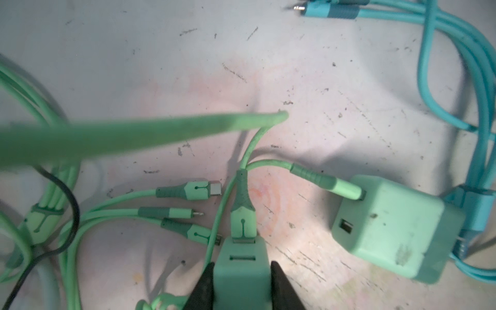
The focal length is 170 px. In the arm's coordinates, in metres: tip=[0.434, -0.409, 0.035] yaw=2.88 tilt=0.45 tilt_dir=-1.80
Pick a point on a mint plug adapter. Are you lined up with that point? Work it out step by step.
Mint plug adapter: at (241, 279)
Going straight down, the gripper lands at: (239, 270)
Error right in the image ~ 0.001 m
Error up in the image ~ 0.009 m, ignoring height (the point only appears below the landing spot because of the viewpoint)
Image right, in the arm's axes = (cos(yaw), sin(yaw)) = (cos(2.88), sin(2.88)) = (-0.966, 0.259)
Image up, in the arm's axes = (-sin(yaw), cos(yaw)) = (-0.259, -0.966)
Move = error right * image right + error up * image up = 0.001 * (-0.966, 0.259) + 0.009 * (-0.259, -0.966) = (-0.003, -0.008) m
Goal = tip + move = (0.434, -0.409) + (-0.003, -0.008) = (0.431, -0.417) m
Length of the move = sqrt((-0.003)**2 + (-0.008)**2) = 0.009 m
Lined up (within 0.02 m)? 0.009 < 0.02, so yes
